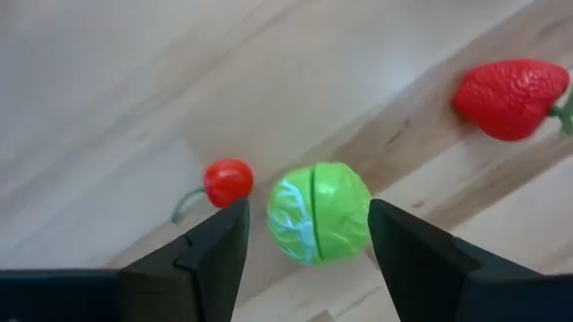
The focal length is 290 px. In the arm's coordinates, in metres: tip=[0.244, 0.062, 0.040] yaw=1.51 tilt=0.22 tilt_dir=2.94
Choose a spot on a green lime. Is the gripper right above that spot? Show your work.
Green lime: pixel (319, 213)
Where the gripper would land: (310, 200)
Offset right in the image ~ 0.004 m
Offset up in the image ~ -0.006 m
Image right, in the arm's axes = (cos(yaw), sin(yaw)) = (cos(1.51), sin(1.51)) = (0.061, 0.998)
Image up, in the arm's axes = (-sin(yaw), cos(yaw)) = (-0.998, 0.061)
Move = offset right * image right + offset up * image up = 0.004 * (0.061, 0.998) + (-0.006) * (-0.998, 0.061) = (0.006, 0.004) m
Target = tip + move = (0.244, 0.062) + (0.006, 0.004) = (0.250, 0.066) m
Distance to move = sqrt(0.006**2 + 0.004**2) = 0.007 m
Lined up (within 0.02 m)? 0.007 < 0.02, so yes
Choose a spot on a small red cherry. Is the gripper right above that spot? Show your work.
Small red cherry: pixel (227, 182)
Where the gripper would land: (310, 200)
Offset right in the image ~ -0.039 m
Offset up in the image ~ 0.006 m
Image right, in the arm's axes = (cos(yaw), sin(yaw)) = (cos(1.51), sin(1.51)) = (0.061, 0.998)
Image up, in the arm's axes = (-sin(yaw), cos(yaw)) = (-0.998, 0.061)
Move = offset right * image right + offset up * image up = -0.039 * (0.061, 0.998) + 0.006 * (-0.998, 0.061) = (-0.008, -0.039) m
Target = tip + move = (0.244, 0.062) + (-0.008, -0.039) = (0.236, 0.023) m
Distance to move = sqrt((-0.008)**2 + (-0.039)**2) = 0.040 m
Lined up (within 0.02 m)? 0.040 >= 0.02, so no
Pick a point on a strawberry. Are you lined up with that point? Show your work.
Strawberry: pixel (510, 97)
Where the gripper would land: (310, 200)
Offset right in the image ~ 0.090 m
Offset up in the image ~ 0.046 m
Image right, in the arm's axes = (cos(yaw), sin(yaw)) = (cos(1.51), sin(1.51)) = (0.061, 0.998)
Image up, in the arm's axes = (-sin(yaw), cos(yaw)) = (-0.998, 0.061)
Move = offset right * image right + offset up * image up = 0.090 * (0.061, 0.998) + 0.046 * (-0.998, 0.061) = (-0.040, 0.093) m
Target = tip + move = (0.244, 0.062) + (-0.040, 0.093) = (0.204, 0.155) m
Distance to move = sqrt((-0.040)**2 + 0.093**2) = 0.101 m
Lined up (within 0.02 m)? 0.101 >= 0.02, so no
